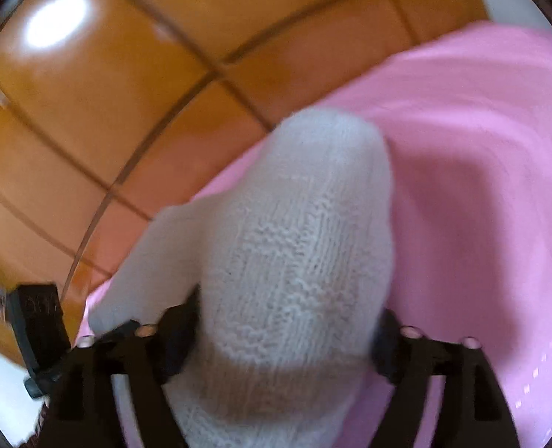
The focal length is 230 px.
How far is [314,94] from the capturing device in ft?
1.304

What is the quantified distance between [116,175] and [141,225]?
168 millimetres

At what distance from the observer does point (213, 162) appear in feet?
1.565

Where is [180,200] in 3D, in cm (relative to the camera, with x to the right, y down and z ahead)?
(-23.4, -5.9, 52.8)

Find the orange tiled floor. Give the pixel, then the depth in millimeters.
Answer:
(93, 129), 344 millimeters

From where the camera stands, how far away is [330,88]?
0.392 m

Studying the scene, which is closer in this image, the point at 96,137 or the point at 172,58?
the point at 172,58

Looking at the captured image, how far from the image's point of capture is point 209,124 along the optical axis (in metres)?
0.413

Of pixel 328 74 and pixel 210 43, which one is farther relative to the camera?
pixel 328 74

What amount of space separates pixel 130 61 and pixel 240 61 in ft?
0.696

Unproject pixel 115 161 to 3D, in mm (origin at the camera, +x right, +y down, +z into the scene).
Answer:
(-366, -145, 413)

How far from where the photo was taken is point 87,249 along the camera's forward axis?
572mm

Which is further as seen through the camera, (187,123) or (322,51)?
(187,123)

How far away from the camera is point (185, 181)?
0.495 metres

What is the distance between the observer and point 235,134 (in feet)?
1.440

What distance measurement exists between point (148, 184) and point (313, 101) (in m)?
0.414

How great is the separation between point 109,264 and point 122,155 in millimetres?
450

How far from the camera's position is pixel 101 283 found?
0.712m
